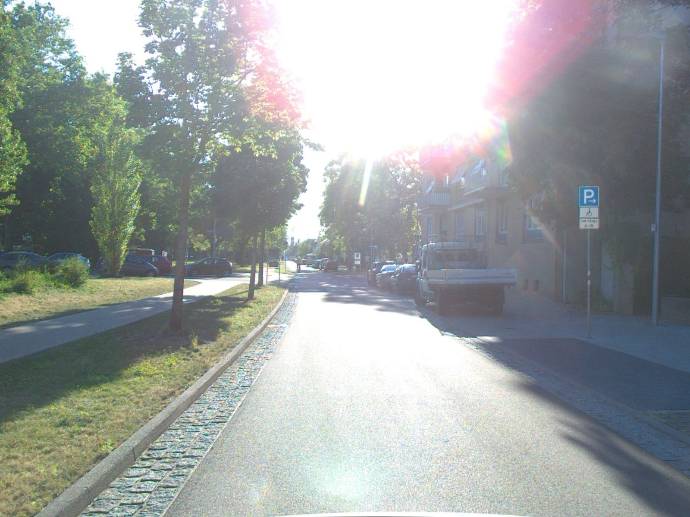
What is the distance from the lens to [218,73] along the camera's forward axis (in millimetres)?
11343

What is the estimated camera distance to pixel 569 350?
1258 cm

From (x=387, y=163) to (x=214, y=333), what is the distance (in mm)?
62630

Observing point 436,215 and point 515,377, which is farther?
point 436,215

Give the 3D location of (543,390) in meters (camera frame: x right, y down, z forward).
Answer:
(2.42, 1.53, 8.40)

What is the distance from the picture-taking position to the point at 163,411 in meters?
6.49

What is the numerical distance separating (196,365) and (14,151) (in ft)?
89.1

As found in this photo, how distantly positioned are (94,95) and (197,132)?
150ft

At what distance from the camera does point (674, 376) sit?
31.2ft

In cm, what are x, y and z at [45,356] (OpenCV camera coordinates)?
(-411, 128, 974)

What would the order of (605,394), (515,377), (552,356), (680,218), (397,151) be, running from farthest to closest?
(397,151)
(680,218)
(552,356)
(515,377)
(605,394)

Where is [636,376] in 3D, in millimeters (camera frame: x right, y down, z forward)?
(4071, 1573, 9572)

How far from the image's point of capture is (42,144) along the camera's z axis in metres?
48.2

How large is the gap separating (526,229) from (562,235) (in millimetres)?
3725

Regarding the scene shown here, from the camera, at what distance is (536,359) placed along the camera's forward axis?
11.3 metres

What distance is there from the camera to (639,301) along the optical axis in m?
22.5

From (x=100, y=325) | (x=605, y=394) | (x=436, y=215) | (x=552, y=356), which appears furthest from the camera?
(x=436, y=215)

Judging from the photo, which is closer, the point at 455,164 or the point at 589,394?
the point at 589,394

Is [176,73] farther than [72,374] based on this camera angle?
Yes

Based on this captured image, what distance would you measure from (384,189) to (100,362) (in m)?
67.8

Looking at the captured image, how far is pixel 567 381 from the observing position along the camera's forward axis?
9288mm

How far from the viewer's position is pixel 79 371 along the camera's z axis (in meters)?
8.68

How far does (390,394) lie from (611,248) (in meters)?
16.3
